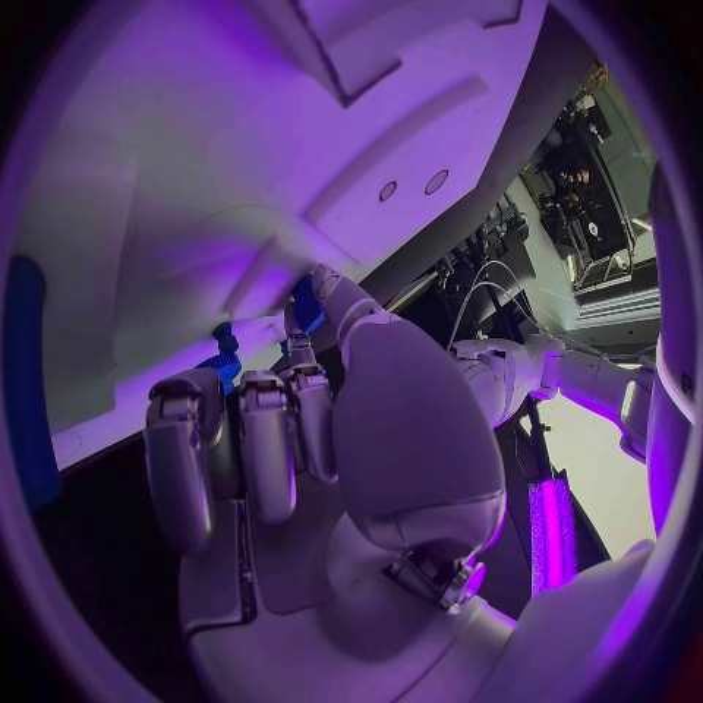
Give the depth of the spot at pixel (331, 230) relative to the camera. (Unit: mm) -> 101 mm.
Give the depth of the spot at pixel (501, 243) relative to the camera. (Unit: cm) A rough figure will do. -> 104 cm.
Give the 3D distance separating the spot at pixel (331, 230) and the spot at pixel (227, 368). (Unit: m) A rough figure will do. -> 0.13 m.
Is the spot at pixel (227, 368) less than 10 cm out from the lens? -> No.
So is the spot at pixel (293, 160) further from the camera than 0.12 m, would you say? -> No.
